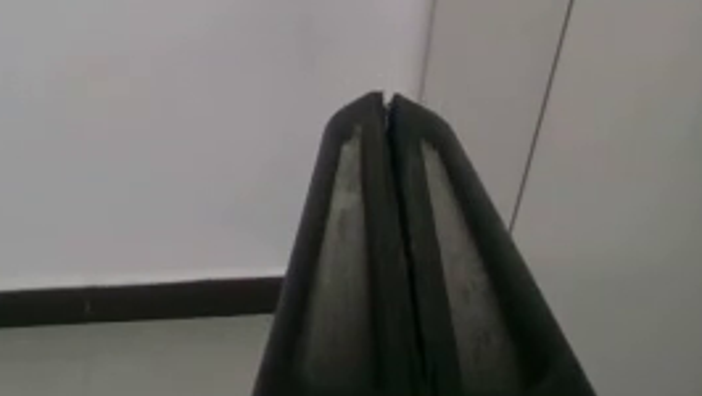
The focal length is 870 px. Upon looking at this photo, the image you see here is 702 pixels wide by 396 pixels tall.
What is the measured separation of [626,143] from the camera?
0.628 m

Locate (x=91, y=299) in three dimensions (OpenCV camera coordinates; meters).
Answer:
(-0.341, 0.132, 1.138)

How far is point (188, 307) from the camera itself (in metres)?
1.175

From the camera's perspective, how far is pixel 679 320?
0.826 metres

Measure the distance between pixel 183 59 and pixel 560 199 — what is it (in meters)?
0.428

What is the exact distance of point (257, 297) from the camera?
1.172m

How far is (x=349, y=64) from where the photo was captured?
924 millimetres

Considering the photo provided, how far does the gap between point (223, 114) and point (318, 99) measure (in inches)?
4.17

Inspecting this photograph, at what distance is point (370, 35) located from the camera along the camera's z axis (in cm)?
90.2

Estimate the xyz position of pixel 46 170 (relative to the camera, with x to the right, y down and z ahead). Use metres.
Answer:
(-0.346, -0.032, 0.978)

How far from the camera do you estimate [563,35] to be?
54.4 cm

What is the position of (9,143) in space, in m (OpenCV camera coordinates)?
(-0.376, -0.060, 0.945)

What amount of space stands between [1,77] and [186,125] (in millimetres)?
199

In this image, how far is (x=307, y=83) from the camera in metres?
0.935

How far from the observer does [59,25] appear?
2.768 feet
